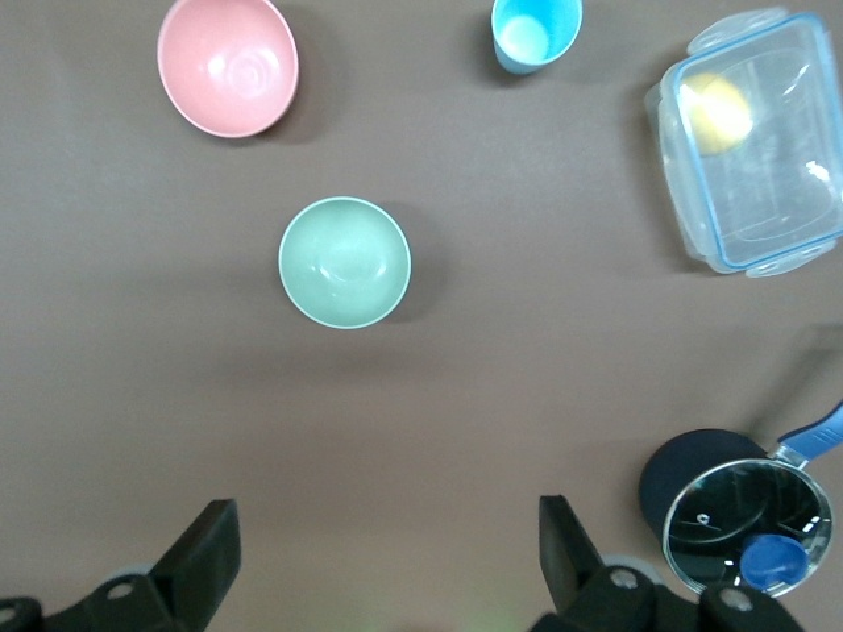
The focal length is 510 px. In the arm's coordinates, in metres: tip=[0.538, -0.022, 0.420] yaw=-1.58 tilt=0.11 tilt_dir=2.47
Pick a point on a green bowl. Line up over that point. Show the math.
Green bowl: at (344, 253)
Spot straight below the gripper: (437, 295)
Error right in the picture ≈ -0.101 m
Error up in the picture ≈ 0.049 m
Picture right, in the arm's axes = (cos(yaw), sin(yaw)) = (cos(-1.58), sin(-1.58)) = (-0.009, -1.000)
Picture up, in the arm's axes = (-sin(yaw), cos(yaw)) = (1.000, -0.009)
Move = error right * picture right + error up * picture up = -0.101 * (-0.009, -1.000) + 0.049 * (1.000, -0.009) = (0.050, 0.101) m
New position = tip + move = (0.538, -0.022) + (0.050, 0.101) = (0.588, 0.079) m
Length of the move = sqrt(0.050^2 + 0.101^2) = 0.113 m
Lined up before the move (within 0.02 m)? 0.113 >= 0.02, so no
